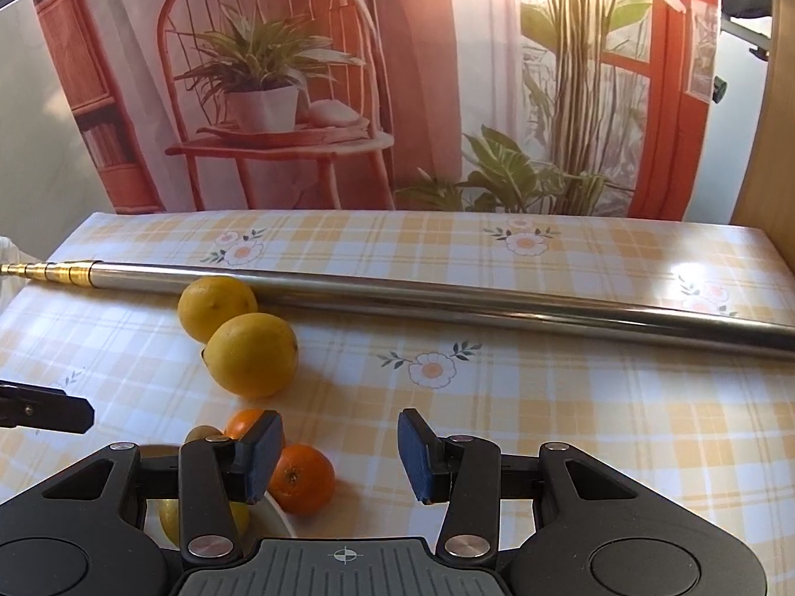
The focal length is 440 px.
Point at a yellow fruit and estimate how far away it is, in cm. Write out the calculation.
Pixel: (251, 357)
Edges: (212, 376), (294, 335)
Apparent span = √((294 − 212)² + (376 − 335)²) = 92 px
True span ≈ 5.9 cm
Depth = focal length × true span / apparent span = 440 × 5.9 / 92 = 28.2 cm
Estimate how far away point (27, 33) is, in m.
0.755
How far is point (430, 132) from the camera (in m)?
0.632
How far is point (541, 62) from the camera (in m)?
0.477
